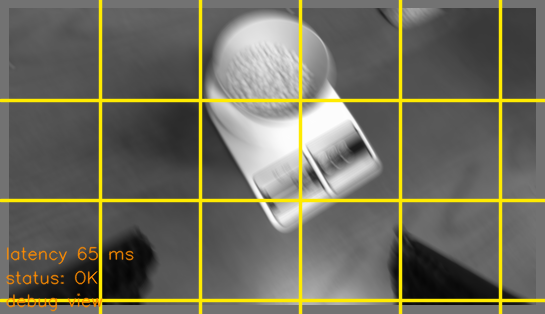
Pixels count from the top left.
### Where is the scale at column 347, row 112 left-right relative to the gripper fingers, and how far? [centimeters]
9.0 centimeters right

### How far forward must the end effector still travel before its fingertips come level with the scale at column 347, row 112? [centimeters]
25.2 centimeters

